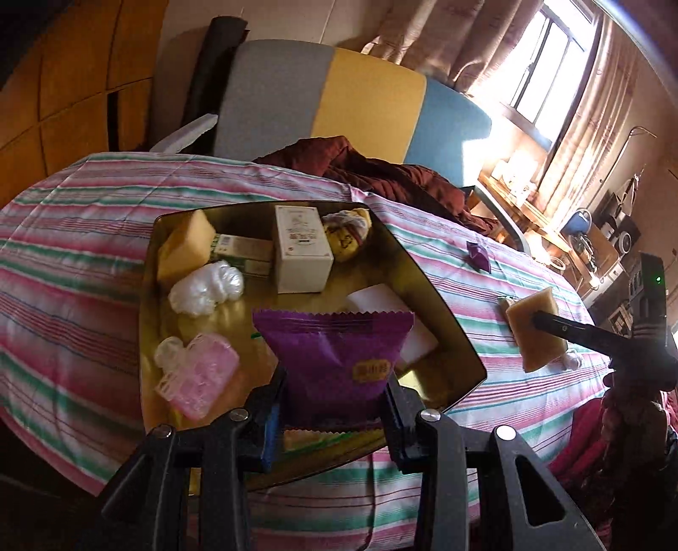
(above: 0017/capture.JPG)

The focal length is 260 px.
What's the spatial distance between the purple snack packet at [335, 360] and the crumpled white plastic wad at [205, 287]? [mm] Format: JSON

{"estimate_mm": 176}

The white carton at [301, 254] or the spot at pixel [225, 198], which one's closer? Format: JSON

{"estimate": "white carton at [301, 254]"}

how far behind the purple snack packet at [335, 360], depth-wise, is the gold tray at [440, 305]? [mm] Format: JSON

{"estimate_mm": 169}

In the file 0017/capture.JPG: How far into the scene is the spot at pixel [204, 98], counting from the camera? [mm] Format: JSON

{"estimate_mm": 721}

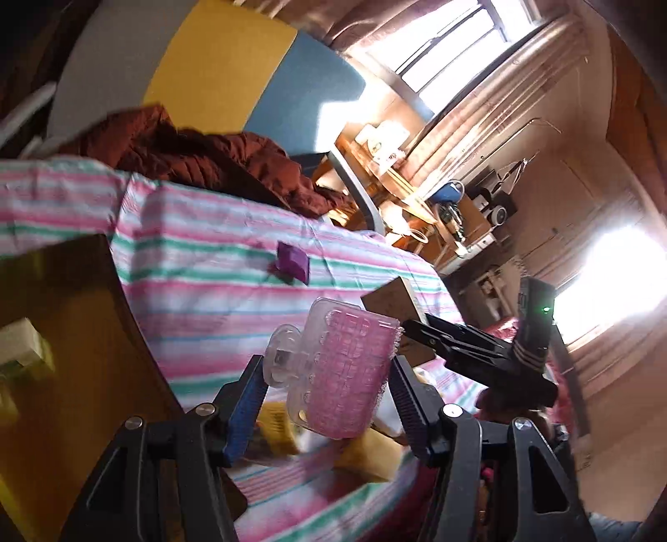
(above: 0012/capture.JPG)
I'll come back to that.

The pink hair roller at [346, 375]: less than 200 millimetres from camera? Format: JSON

{"estimate": true}

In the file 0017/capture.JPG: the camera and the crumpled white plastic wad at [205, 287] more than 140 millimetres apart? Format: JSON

{"estimate": true}

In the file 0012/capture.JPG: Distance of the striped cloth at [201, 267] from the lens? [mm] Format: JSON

{"estimate_mm": 286}

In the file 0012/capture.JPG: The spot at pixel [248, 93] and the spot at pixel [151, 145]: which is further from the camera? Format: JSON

{"estimate": "spot at pixel [248, 93]"}

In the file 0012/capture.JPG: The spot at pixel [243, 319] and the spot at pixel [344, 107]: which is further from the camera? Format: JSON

{"estimate": "spot at pixel [344, 107]"}

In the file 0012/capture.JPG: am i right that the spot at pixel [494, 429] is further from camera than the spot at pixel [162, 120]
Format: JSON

{"estimate": false}

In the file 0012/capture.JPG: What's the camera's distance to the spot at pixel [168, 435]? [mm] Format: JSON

{"estimate_mm": 62}

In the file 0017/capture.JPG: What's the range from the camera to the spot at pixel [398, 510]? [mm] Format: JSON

{"estimate_mm": 160}

